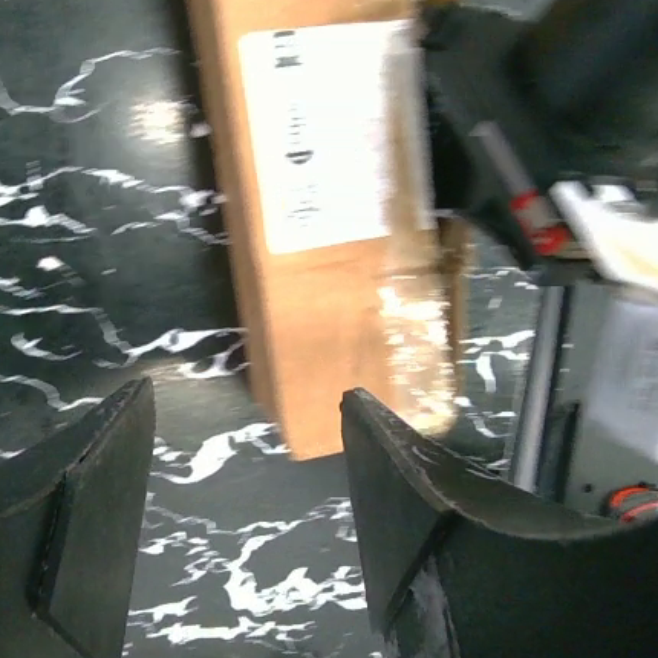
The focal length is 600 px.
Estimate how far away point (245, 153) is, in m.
0.209
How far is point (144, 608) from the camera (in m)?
0.310
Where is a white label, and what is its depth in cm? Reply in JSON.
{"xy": [315, 86], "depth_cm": 21.0}
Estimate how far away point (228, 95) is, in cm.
21.2
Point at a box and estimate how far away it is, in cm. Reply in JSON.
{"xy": [296, 32], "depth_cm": 20.5}
